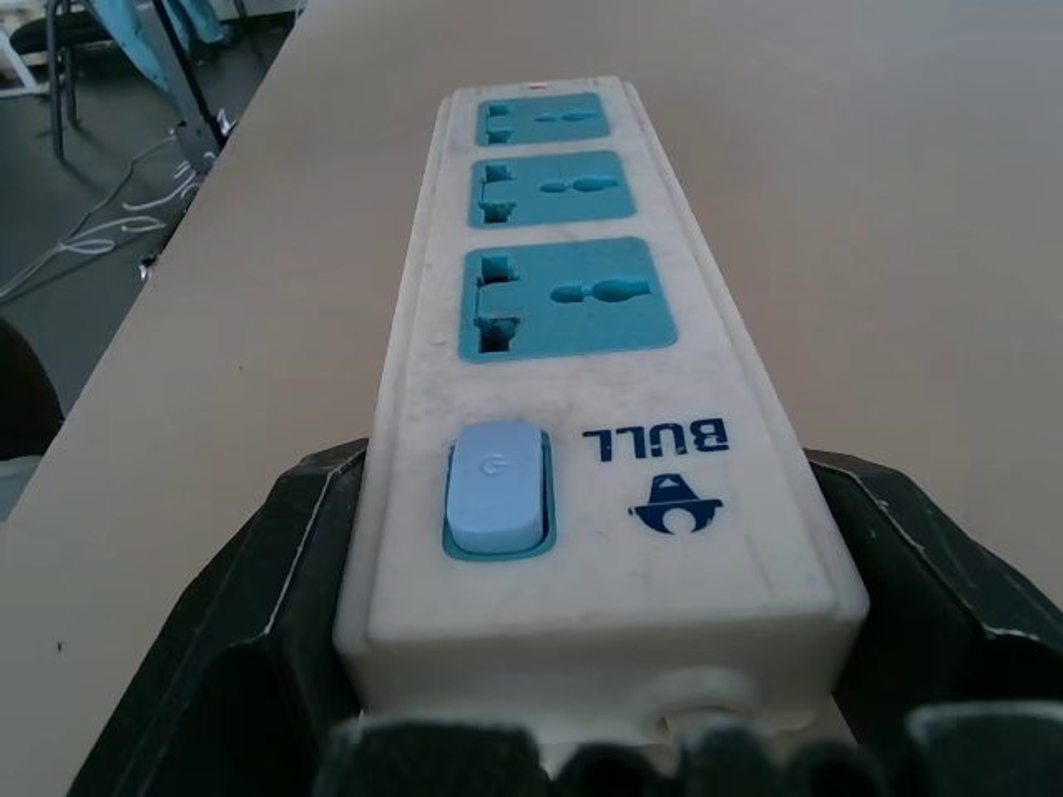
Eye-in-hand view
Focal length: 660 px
true width of the small blue switch at (495, 518) ... 1.0 centimeters.
